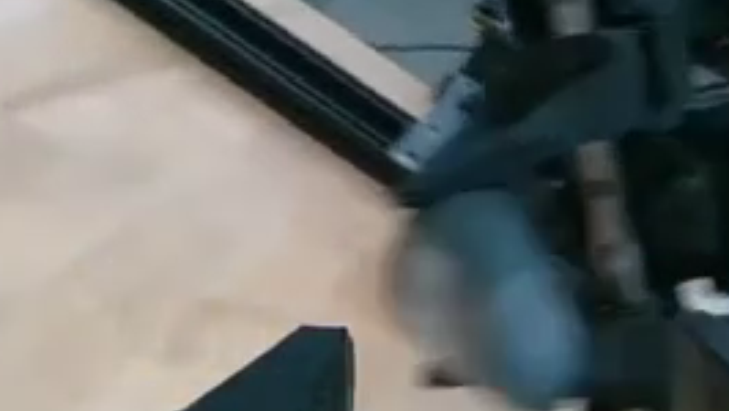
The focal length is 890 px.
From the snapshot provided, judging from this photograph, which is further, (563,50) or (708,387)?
(563,50)

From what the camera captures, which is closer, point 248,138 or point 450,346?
point 450,346

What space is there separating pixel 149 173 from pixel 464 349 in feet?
0.882

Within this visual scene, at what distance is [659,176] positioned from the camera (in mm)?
266

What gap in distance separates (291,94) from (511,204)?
0.343 meters

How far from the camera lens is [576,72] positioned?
0.818 feet

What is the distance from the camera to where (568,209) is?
0.912 feet

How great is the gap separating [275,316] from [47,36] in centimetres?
21.9

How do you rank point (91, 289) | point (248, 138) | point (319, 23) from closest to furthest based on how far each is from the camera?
point (91, 289) < point (248, 138) < point (319, 23)

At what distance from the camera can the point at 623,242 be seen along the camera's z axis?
0.271 metres

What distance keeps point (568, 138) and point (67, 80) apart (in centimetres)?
33.0

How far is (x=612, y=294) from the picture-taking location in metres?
0.272

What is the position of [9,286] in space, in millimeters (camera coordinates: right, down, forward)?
(-140, 32, 364)

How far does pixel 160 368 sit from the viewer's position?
36.9 centimetres

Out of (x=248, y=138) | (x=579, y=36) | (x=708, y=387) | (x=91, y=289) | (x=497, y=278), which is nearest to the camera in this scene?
(x=708, y=387)

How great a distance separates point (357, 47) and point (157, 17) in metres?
0.183

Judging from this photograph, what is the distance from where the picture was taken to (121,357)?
36.4cm

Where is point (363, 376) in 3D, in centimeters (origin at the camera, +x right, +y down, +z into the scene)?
(0.0, 8.1, 42.3)

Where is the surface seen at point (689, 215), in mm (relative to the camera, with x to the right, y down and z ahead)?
(98, 3, 261)

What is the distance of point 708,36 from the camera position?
0.350 metres

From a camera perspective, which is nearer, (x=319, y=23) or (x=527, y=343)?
(x=527, y=343)

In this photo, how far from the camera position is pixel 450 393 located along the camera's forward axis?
0.444 m

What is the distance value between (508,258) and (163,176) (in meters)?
0.275
